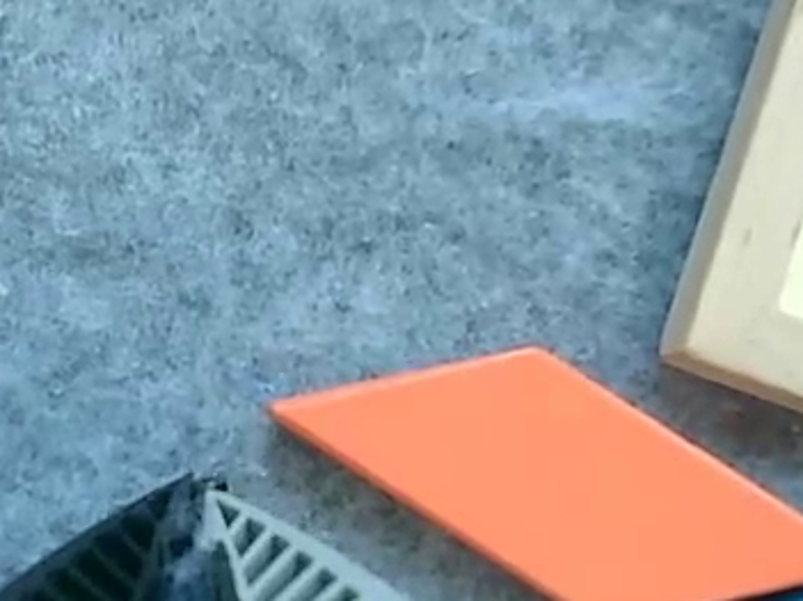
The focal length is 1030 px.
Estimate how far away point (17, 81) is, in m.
0.136
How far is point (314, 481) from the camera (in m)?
0.132
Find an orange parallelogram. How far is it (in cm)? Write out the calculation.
Pixel: (552, 485)
Edge pixels: (512, 572), (622, 401)
Apparent size = √((622 − 512)² + (572 − 401)²) = 203 px
True size ≈ 2.4 cm
Depth = focal length × true size ÷ apparent size = 1030 × 2.4 ÷ 203 = 12.2 cm
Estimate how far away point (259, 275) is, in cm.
13.4
